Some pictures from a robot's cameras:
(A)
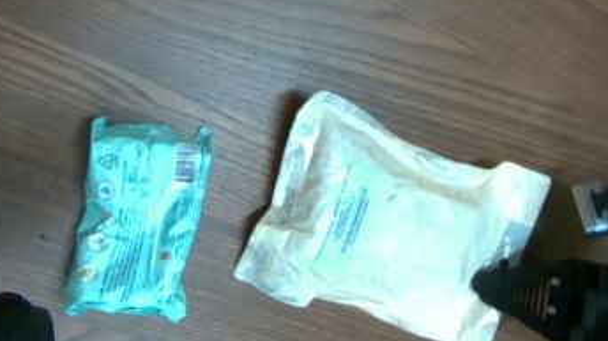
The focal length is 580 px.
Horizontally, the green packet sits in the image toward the left.
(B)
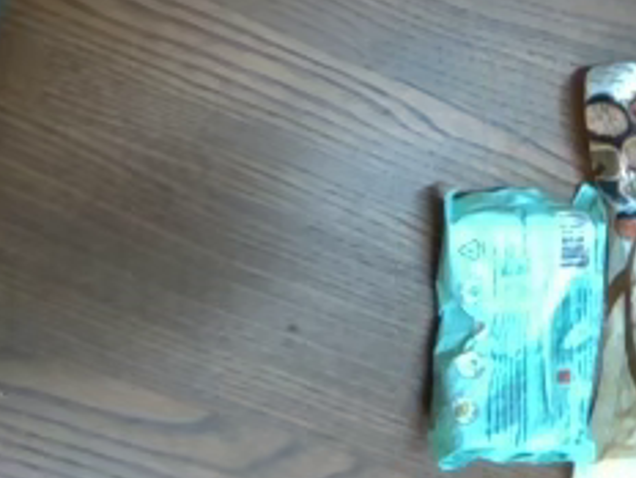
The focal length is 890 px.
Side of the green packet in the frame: right.
